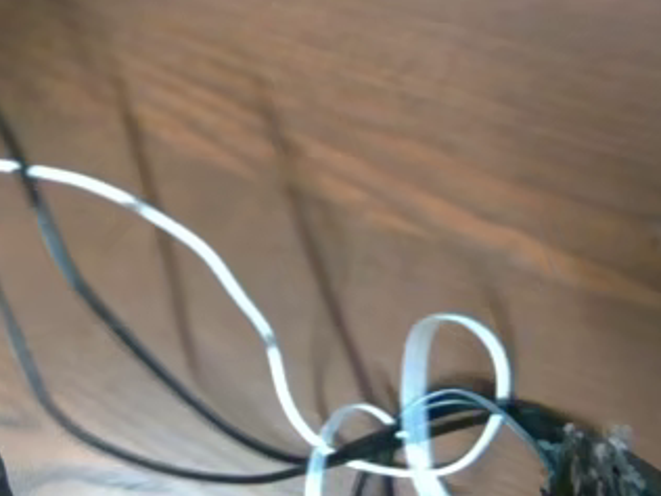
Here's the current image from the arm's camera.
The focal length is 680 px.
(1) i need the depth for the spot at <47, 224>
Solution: The camera is 406 millimetres from the spot at <47, 224>.
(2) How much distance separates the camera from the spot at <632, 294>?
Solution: It's 358 millimetres away.
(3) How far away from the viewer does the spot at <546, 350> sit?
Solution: I'd say 355 millimetres.
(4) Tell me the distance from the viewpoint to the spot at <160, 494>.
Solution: It's 355 millimetres away.
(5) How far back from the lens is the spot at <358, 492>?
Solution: I'd estimate 345 millimetres.
